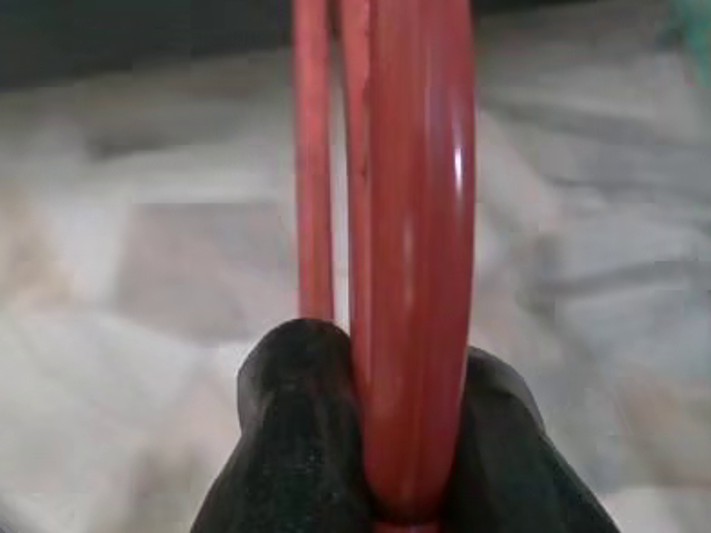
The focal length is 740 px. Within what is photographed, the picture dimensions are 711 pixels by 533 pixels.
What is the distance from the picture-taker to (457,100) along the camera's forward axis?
63 millimetres

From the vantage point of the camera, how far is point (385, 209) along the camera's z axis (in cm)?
6.2

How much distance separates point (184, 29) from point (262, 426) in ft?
2.99

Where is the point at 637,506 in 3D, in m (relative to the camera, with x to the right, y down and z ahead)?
(0.313, 0.267, 0.827)

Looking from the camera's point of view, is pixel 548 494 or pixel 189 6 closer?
pixel 548 494

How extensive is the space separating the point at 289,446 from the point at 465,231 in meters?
0.03

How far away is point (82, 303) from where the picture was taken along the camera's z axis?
0.97m

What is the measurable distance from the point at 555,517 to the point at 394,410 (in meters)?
0.02

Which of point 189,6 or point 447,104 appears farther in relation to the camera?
point 189,6

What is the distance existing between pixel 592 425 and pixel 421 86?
884 mm

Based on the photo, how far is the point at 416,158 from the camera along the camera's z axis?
6.2cm

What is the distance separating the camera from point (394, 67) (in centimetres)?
6.3

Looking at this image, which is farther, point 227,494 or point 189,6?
point 189,6

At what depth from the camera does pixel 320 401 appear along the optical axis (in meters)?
0.07

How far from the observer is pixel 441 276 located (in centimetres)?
6.2

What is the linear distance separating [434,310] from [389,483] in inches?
0.63

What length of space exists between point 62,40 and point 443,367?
3.045 ft

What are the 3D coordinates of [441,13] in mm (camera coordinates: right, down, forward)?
(7, -21, 63)

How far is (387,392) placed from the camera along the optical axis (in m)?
0.06

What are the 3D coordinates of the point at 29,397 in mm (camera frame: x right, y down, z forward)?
(-398, 161, 878)

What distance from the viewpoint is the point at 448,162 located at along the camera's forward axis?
62mm
